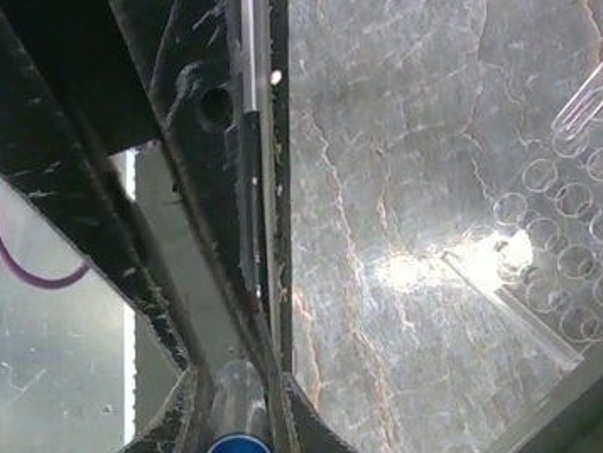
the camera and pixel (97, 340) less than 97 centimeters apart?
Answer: Yes
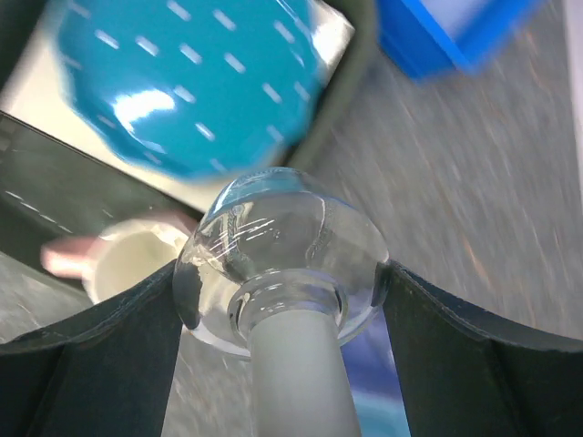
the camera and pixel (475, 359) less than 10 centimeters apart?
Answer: Yes
